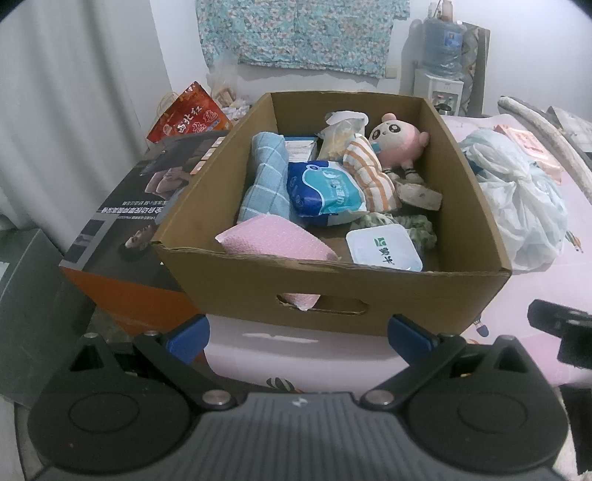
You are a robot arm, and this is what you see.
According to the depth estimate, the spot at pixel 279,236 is 28.0 cm from the camera.
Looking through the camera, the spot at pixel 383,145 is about 38.4 cm away.
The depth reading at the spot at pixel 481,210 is 20.0 cm.
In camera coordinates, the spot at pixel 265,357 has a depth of 25.2 cm.
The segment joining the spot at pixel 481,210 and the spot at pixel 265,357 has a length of 23.7 cm.
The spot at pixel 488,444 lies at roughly 3.7 cm from the camera.
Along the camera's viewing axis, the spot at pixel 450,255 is 25.5 cm out.
